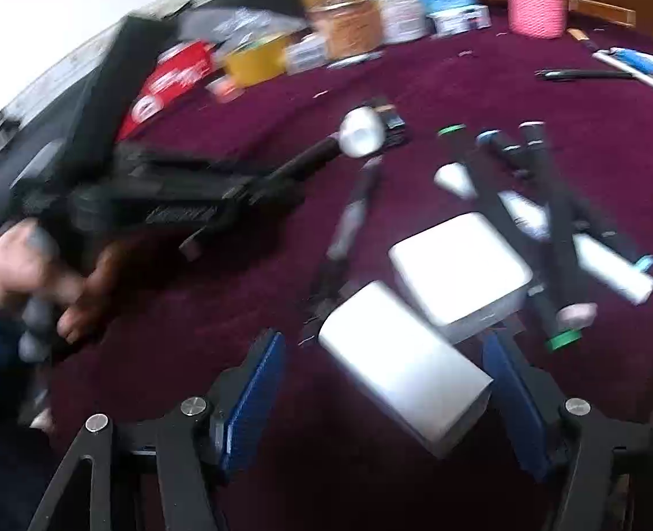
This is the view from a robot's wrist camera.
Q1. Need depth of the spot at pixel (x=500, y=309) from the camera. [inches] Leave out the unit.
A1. 5.2

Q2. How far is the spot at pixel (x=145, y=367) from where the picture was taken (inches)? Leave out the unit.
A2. 7.1

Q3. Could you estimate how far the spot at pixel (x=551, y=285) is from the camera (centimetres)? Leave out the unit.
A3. 12.1

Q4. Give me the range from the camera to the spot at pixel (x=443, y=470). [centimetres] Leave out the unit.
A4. 11.2

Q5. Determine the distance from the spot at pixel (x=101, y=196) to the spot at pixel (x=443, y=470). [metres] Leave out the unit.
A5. 0.177

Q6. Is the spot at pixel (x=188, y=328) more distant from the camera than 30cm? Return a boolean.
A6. False

